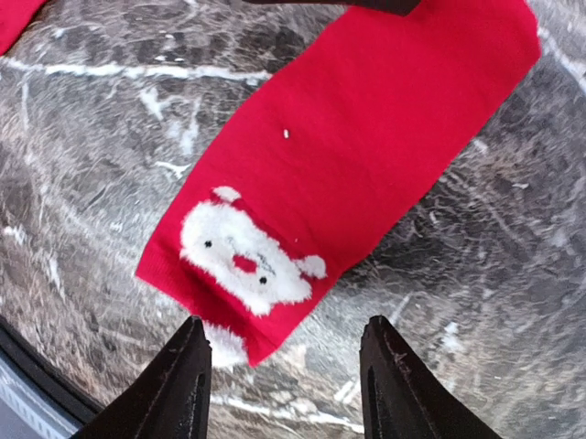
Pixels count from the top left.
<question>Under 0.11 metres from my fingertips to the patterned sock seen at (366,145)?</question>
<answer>yes</answer>
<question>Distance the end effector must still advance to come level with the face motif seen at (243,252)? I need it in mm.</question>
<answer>For the fingertips to be even with the face motif seen at (243,252), the arm must advance 53 millimetres.</answer>
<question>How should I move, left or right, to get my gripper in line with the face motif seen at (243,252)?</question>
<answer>In the photo, the face motif seen at (243,252) is found to the left of the gripper.</answer>
